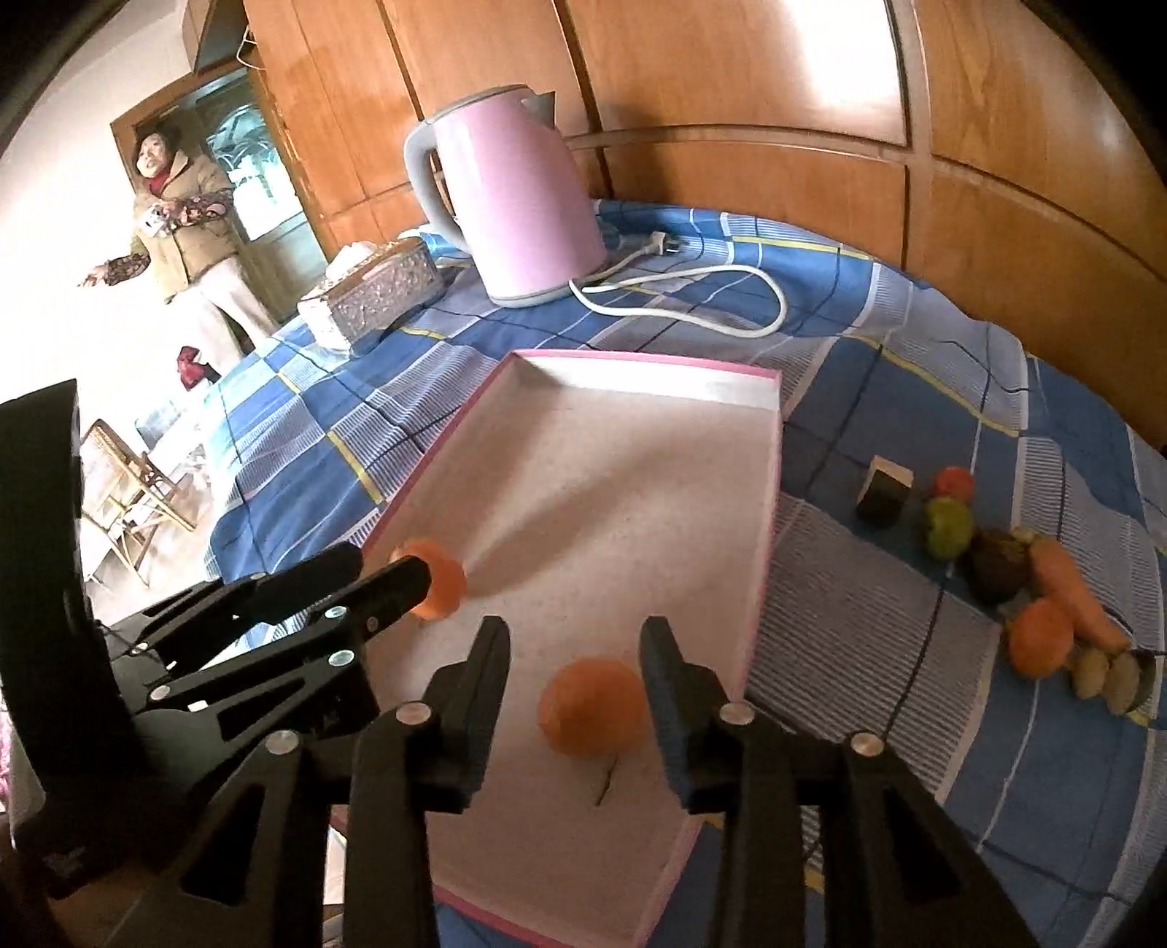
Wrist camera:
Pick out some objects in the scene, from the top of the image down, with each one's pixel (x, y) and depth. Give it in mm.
pink electric kettle: [523, 208]; 360 mm
silver tissue box: [401, 276]; 484 mm
small red tomato: [956, 482]; 176 mm
white rectangular tray: [582, 498]; 243 mm
green lime: [950, 528]; 162 mm
orange fruit: [594, 706]; 146 mm

